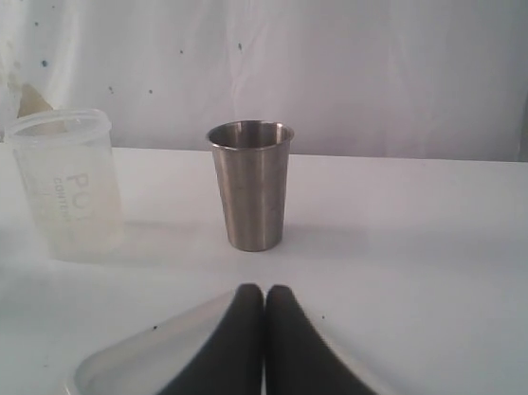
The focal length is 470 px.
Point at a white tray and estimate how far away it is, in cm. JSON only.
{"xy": [146, 364], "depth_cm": 36.4}
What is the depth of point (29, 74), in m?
0.818
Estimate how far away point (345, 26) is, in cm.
69.0
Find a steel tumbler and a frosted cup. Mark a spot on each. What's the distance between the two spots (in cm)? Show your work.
Steel tumbler: at (250, 185), depth ~ 45.4 cm
Frosted cup: at (64, 185), depth ~ 45.9 cm
Gap across the image ~ 18.2 cm
Depth gap = 45.9 - 45.4 = 0.5 cm
Distance = sqrt(gap across the image**2 + depth gap**2) = sqrt(18.2**2 + 0.5**2) = 18.2 cm
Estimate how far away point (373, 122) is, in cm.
74.9
